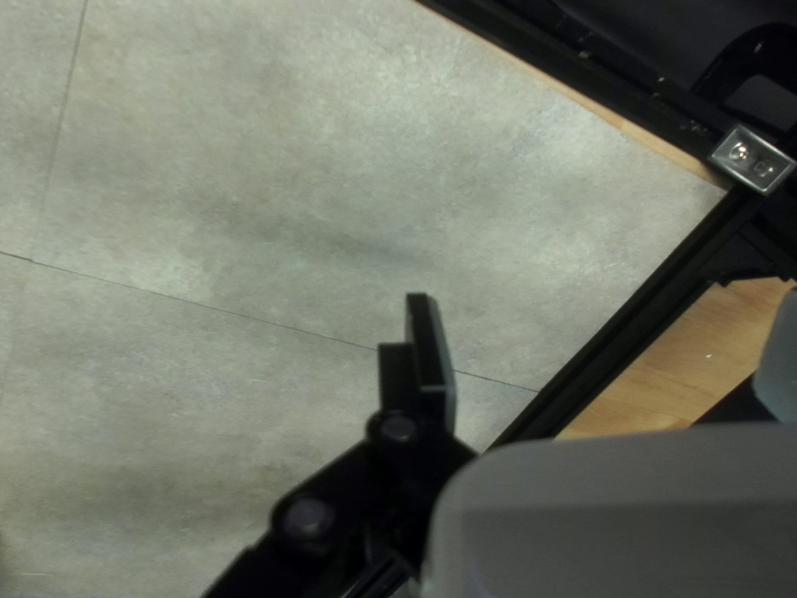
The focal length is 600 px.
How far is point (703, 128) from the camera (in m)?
0.284
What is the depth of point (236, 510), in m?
0.421
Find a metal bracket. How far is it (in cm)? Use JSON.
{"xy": [745, 156], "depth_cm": 28.7}
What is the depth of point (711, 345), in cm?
39.5
